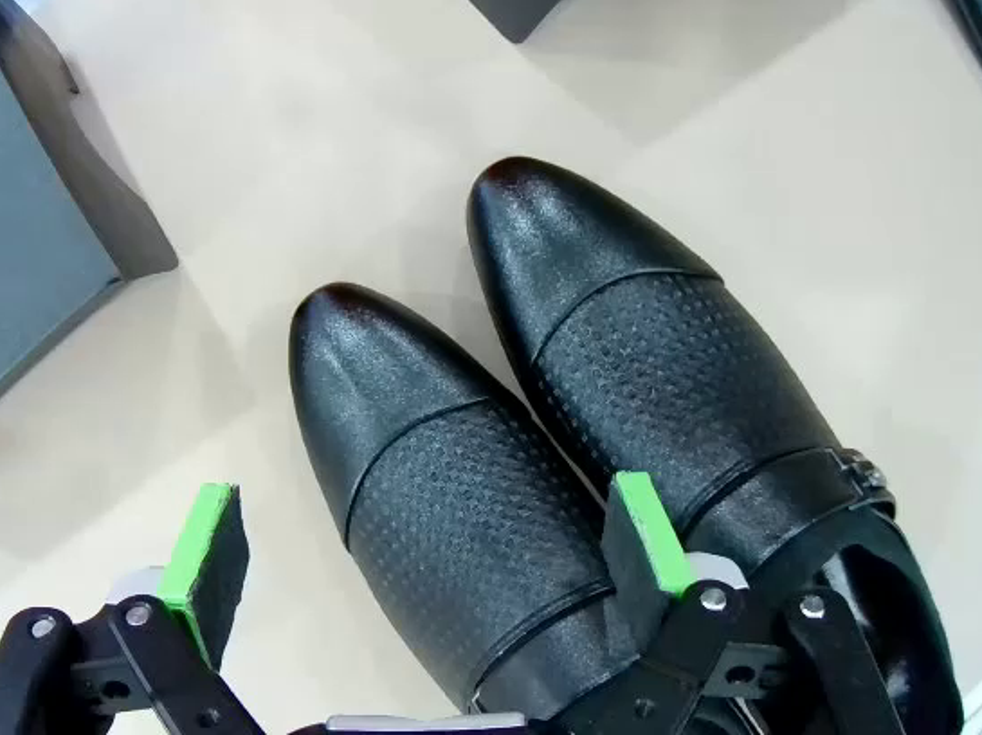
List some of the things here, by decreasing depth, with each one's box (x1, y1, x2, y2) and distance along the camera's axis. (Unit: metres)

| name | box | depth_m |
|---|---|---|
| black leather shoe | [468, 159, 962, 735] | 0.193 |
| black leather shoe | [290, 285, 636, 719] | 0.185 |

